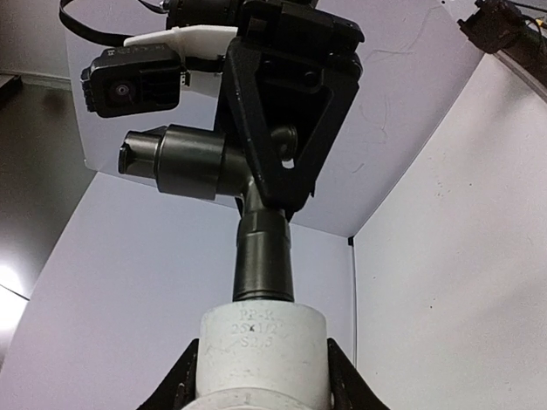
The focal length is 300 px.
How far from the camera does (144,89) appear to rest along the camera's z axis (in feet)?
0.441

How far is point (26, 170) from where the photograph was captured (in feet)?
2.720

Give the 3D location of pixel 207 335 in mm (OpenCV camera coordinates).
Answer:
(-17, 34, 70)

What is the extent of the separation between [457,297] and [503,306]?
0.110m

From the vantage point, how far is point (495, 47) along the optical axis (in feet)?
1.006

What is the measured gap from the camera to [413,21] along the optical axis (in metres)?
0.481

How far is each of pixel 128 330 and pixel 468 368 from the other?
2.460 feet

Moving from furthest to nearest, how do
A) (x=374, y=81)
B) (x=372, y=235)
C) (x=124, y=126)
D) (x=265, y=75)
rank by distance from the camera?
(x=372, y=235) → (x=124, y=126) → (x=374, y=81) → (x=265, y=75)

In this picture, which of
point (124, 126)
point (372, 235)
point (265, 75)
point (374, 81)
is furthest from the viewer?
point (372, 235)

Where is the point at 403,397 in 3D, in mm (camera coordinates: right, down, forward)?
(262, 386, 473)

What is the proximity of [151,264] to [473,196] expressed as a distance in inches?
31.88

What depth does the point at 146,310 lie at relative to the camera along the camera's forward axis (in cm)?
70.7

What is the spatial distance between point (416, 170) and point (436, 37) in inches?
12.97

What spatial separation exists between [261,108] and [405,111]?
64.3 cm

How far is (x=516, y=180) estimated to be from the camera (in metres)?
0.364

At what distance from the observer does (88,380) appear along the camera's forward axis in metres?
0.542

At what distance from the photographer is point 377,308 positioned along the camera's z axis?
0.703m

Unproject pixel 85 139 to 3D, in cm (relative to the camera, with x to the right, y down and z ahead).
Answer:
(-60.8, -21.2, 81.5)

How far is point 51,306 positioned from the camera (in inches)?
24.26

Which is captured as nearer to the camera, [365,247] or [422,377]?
[422,377]

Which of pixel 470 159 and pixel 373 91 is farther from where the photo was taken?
pixel 373 91

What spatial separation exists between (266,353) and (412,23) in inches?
25.70

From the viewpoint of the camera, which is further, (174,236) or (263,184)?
(174,236)
